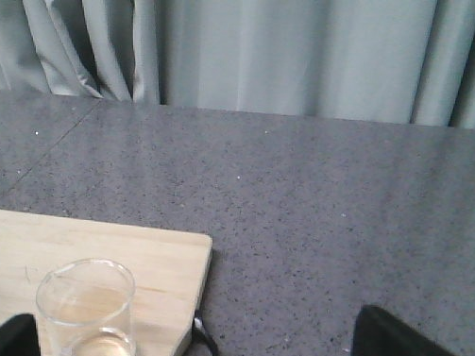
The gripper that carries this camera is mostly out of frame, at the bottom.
jaw tip to the black loop handle distance: 189mm.
